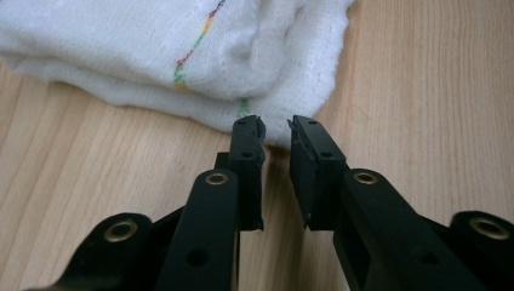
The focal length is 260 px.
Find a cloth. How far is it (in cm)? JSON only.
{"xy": [211, 61], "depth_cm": 10.1}
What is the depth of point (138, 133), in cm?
12.4
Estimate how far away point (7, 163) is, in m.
0.123
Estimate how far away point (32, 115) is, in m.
0.131
